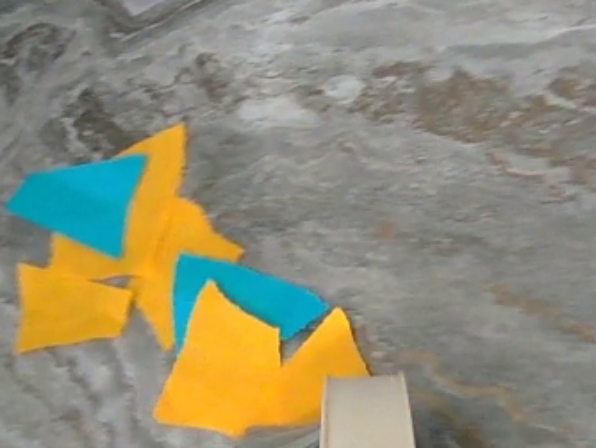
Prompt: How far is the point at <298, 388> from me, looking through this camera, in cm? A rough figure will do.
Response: Roughly 23 centimeters.

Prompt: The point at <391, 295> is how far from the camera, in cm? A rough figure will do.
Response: Roughly 23 centimeters.

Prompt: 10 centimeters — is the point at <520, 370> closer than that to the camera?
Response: No.

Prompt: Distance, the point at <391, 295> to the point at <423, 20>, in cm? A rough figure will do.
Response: Roughly 11 centimeters.

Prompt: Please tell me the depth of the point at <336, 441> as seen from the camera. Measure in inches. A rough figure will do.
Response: Roughly 6 inches.

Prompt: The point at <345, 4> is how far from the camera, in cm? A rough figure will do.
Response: Roughly 29 centimeters.

